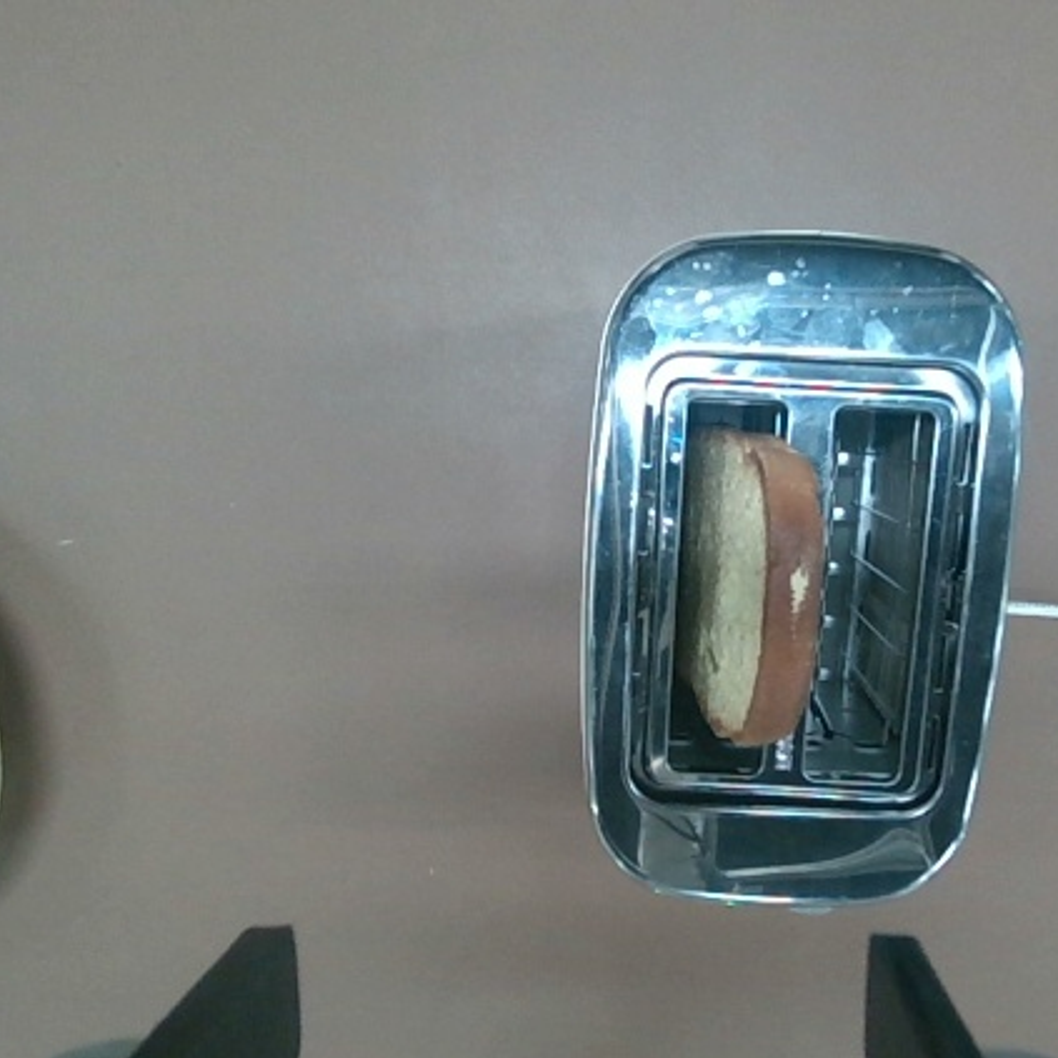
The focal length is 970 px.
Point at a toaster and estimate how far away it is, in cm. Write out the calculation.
Position in the image: (801, 328)
Edges: (772, 902), (820, 236)
Size in the image = √((820 − 772)² + (902 − 236)²) = 668 px
Real size ≈ 24.9 cm
Distance from the camera = focal length × real size ÷ size in the image = 970 × 24.9 ÷ 668 = 36.2 cm
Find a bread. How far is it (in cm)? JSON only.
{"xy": [749, 614], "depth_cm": 31.9}
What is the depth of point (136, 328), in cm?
51.7
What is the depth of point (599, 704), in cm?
36.4
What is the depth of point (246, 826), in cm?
56.7
